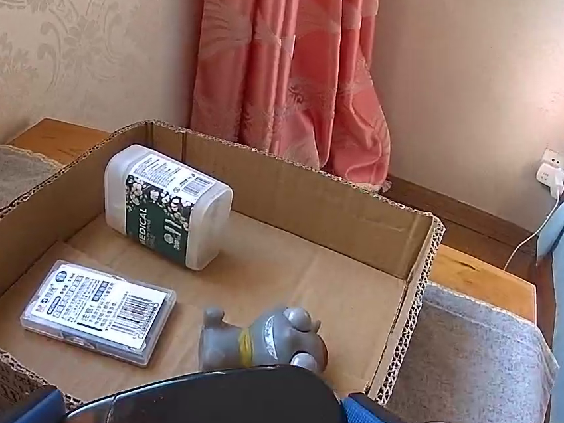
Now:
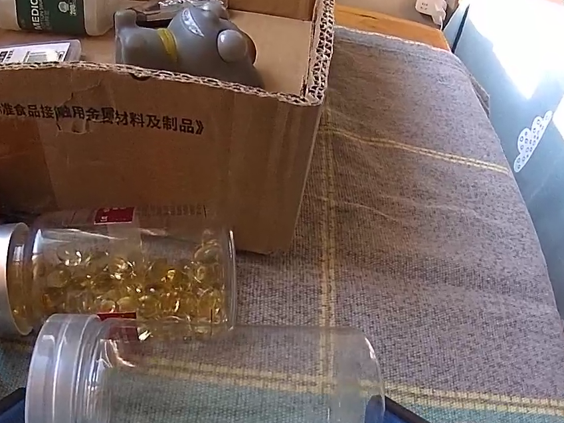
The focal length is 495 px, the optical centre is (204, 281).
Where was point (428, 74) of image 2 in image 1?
[499, 359]
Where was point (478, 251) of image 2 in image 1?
out of view
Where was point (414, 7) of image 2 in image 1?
[535, 176]
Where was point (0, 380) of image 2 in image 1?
out of view
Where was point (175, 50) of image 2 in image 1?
[250, 362]
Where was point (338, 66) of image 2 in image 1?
[414, 347]
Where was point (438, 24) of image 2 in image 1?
[554, 201]
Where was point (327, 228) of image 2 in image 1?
out of view
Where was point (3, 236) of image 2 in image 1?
out of view
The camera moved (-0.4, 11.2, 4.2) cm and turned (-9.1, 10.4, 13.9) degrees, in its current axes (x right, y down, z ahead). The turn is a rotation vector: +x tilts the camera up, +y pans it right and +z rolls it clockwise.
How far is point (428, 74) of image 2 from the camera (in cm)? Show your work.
Match in image 1: (499, 359)
Lens distortion: too large to triangulate
Depth by eye ≈ 31.9 cm
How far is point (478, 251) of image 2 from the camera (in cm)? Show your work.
Match in image 1: out of view, so can't triangulate
Depth by eye ≈ 21.3 cm
